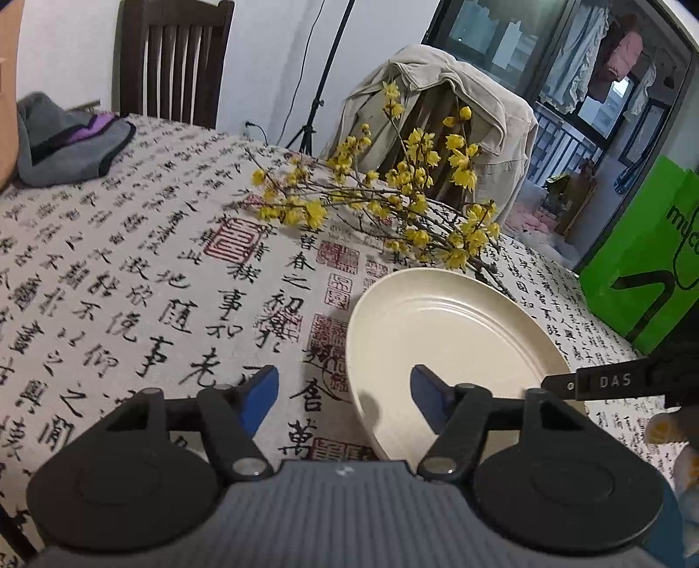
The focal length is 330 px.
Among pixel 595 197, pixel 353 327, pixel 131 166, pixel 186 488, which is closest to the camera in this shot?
pixel 186 488

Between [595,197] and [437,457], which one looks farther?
[595,197]

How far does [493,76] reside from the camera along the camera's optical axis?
1394 millimetres

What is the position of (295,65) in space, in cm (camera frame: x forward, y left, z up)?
(124.4, 24.0, 104.8)

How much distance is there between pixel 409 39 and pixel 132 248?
1628 millimetres

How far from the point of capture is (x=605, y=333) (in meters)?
0.366

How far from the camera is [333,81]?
1267 millimetres

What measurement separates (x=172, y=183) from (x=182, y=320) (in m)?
0.171

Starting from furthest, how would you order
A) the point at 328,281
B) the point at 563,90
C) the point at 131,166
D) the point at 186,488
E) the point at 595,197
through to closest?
the point at 595,197 → the point at 563,90 → the point at 131,166 → the point at 328,281 → the point at 186,488

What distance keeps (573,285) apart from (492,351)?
313 mm

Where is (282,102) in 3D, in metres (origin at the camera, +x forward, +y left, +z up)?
(1.369, 0.308, 0.909)

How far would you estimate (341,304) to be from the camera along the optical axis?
0.776 feet

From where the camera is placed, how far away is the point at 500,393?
8.66 inches

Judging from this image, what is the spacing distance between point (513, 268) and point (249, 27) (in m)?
1.139

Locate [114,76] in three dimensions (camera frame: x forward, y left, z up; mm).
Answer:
(411, 455, 421)

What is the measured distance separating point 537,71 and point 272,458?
2006 millimetres

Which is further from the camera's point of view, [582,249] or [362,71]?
[582,249]

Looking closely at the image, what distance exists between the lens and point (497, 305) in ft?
0.871

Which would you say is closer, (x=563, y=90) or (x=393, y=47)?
(x=393, y=47)

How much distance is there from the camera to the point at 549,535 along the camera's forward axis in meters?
0.034

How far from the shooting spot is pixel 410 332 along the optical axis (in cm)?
23.7

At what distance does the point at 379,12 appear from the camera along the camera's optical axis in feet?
3.484

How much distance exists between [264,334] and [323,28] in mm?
1477
